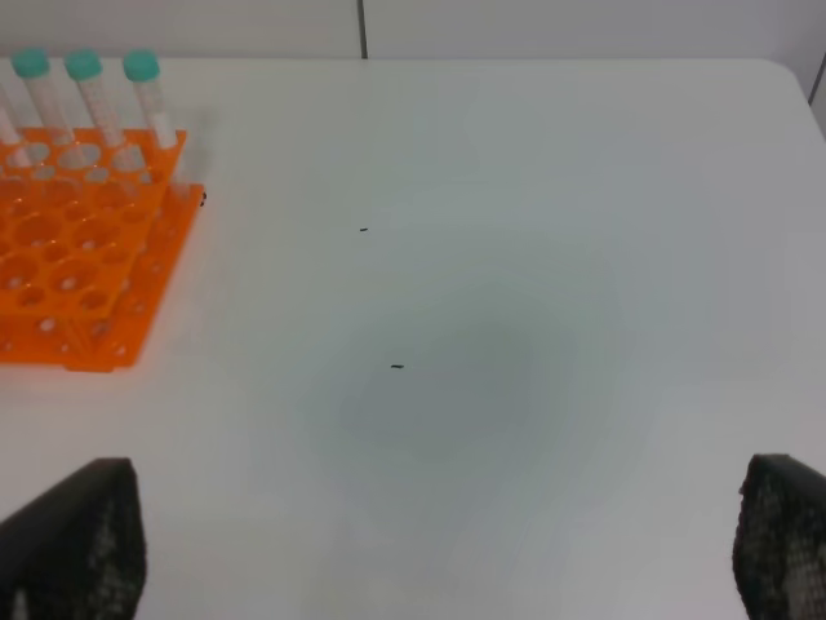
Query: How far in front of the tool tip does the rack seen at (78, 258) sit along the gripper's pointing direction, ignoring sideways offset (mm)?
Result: Still 338 mm.
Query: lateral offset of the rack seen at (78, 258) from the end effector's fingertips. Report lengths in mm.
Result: About 198 mm left.
